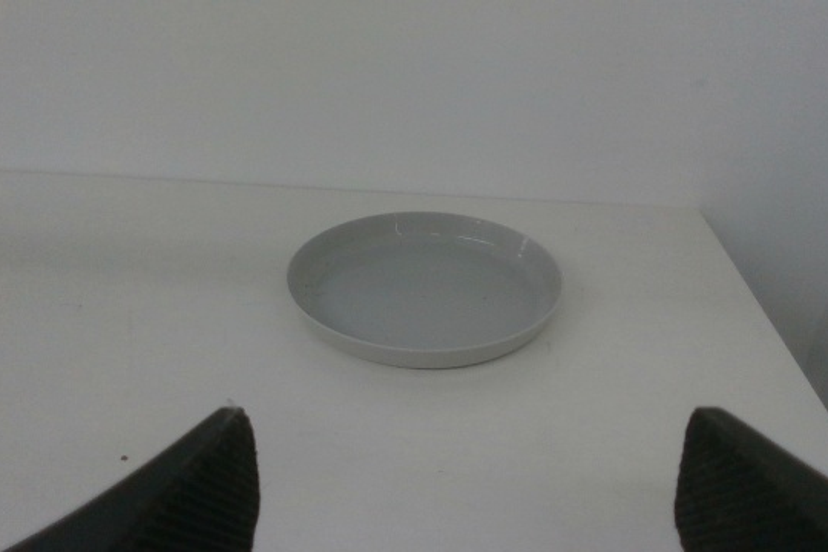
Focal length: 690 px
Input: The grey bowl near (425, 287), left of the hand or right of it?
Output: Left
Input: Is the grey bowl still farther away than 60 centimeters along the line the tool tip is pointing? Yes or no?
Output: No
